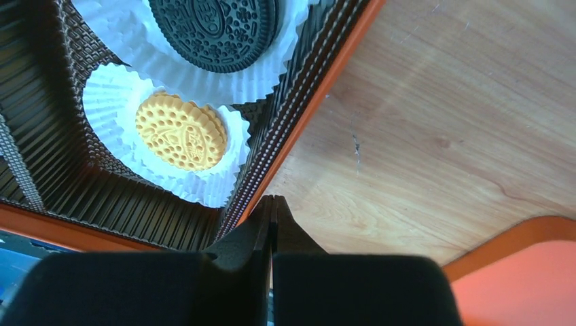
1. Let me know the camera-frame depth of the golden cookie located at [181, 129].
14.3 cm.
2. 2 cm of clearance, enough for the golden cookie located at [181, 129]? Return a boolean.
False
